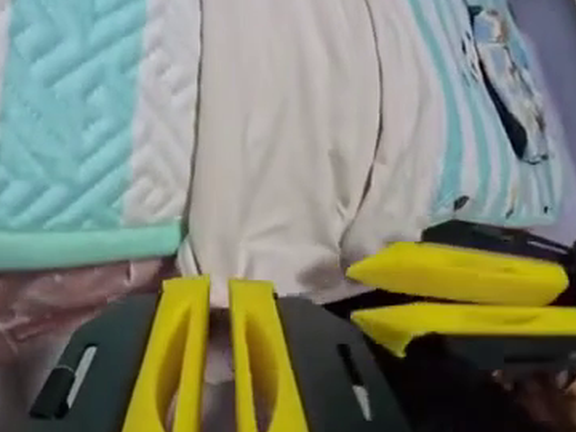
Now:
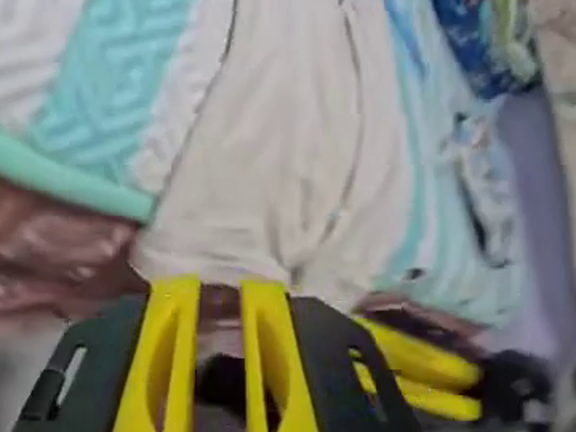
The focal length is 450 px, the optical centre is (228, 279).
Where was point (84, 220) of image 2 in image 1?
[89, 271]
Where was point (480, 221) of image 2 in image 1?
[515, 121]
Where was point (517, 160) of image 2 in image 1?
[538, 45]
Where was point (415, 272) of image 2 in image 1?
[460, 200]
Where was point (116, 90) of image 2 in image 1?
[82, 126]
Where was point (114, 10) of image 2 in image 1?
[49, 30]
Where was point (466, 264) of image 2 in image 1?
[508, 172]
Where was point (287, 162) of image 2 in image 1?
[306, 136]
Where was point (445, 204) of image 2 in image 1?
[479, 114]
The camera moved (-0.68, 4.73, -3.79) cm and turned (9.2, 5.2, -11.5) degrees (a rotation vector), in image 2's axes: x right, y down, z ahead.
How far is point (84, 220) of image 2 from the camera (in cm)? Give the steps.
In image 1: (89, 271)
Lens distortion: small
Corrected for the turn = (89, 271) rotated by (-9.2, -5.2, 11.5) degrees = (39, 311)
Shift in y = 311 − 220 = 91 px
Pixels from centre = 311 − 279 = 32 px
Depth = (focal length × move down − pixels from centre × move ahead) ÷ shift = (450 × 4.73 − 32 × (-3.79)) ÷ 91 = (2128.5 − (-121.28)) ÷ 91 = 2249.78 ÷ 91 = 24.7 cm
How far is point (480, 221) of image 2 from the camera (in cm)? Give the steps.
In image 1: (515, 121)
Lens distortion: too large to triangulate
Estimated depth ≈ 80.9 cm
